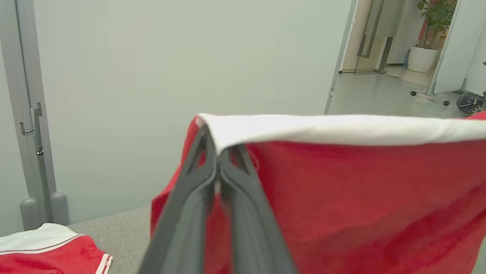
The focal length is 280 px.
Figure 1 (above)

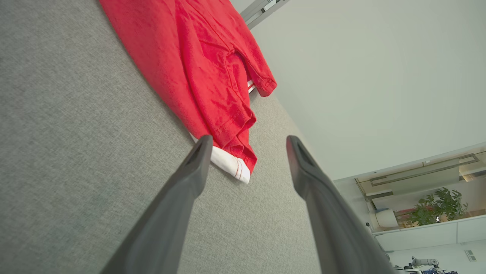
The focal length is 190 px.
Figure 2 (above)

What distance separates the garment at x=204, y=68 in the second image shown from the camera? I'd say 0.20 meters.
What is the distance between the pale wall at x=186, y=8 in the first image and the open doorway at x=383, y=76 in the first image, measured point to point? About 4.05 meters, straight-line.
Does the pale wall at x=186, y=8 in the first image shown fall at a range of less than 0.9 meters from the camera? Yes.
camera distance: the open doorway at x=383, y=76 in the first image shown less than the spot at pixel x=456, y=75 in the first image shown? No.
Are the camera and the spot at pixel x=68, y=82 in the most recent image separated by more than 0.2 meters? No.
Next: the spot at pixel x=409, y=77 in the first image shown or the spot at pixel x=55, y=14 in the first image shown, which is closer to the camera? The spot at pixel x=55, y=14 in the first image shown, it seems.
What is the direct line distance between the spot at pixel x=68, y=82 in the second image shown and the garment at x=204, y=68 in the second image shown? Estimated: 0.12 meters.
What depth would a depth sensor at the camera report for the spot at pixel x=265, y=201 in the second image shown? 0.25 meters or so.
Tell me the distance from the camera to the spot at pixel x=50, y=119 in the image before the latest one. 0.59 meters from the camera.
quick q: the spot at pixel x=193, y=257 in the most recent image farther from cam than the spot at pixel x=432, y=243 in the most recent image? No.
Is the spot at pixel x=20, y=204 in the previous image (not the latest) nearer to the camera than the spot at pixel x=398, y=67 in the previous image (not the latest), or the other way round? The closer one is the spot at pixel x=20, y=204 in the previous image (not the latest).
